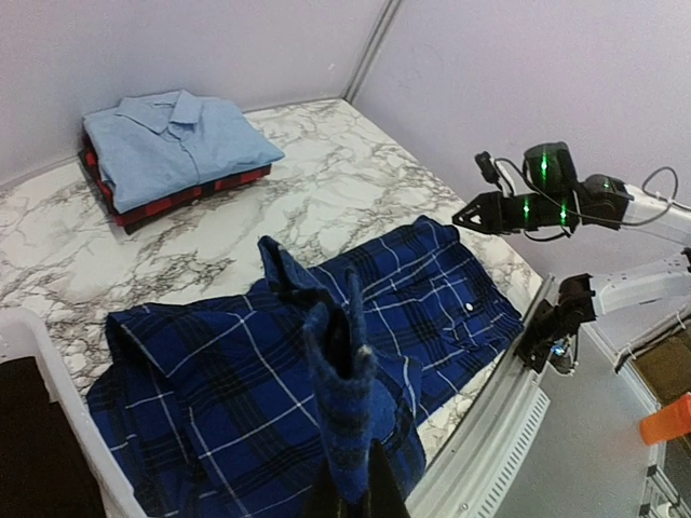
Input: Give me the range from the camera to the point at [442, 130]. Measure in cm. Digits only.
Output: 85
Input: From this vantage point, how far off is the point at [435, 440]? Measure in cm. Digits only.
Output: 44
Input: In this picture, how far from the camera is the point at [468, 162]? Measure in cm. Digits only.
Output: 84
